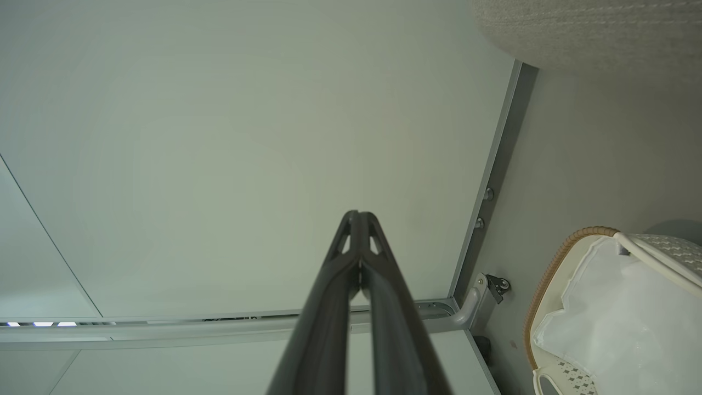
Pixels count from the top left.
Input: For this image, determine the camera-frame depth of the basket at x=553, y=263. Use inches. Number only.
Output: 15.7
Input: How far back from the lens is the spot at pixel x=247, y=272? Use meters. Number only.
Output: 0.778
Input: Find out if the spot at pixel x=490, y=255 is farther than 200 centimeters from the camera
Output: no
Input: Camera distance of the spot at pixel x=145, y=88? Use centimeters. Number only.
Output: 52.1
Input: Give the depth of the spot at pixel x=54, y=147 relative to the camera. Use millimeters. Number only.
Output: 545
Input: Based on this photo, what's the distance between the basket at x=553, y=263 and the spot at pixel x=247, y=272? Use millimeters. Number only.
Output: 726
